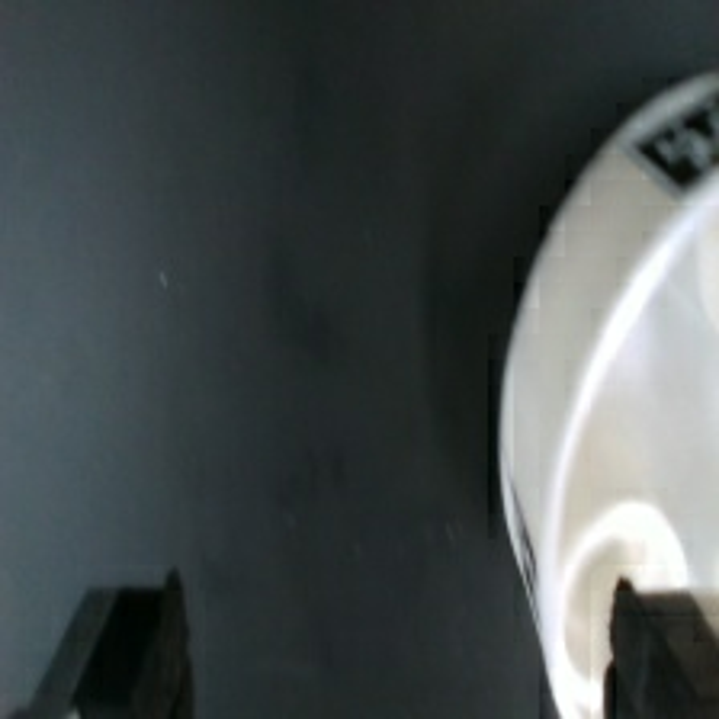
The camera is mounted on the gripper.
The estimated depth of the blurred white curve at pixel <627, 354> from the camera is 126 mm.
Behind the point at <550, 531>, at a greater camera distance, sits the point at <30, 438>, by 28 mm.
From the lens, the point at <460, 235> is about 129 mm away.
In camera coordinates, the point at <473, 126> has a depth of 122 mm.
The depth of the point at <454, 348> is 136 mm.
Relative to the camera, the point at <36, 219> sits at a depth of 125 mm.
Between the point at <251, 508> and the blurred white curve at pixel <627, 354>, the distance is 103 mm.
Measured from the camera, the point at <251, 508> is 147 mm away.
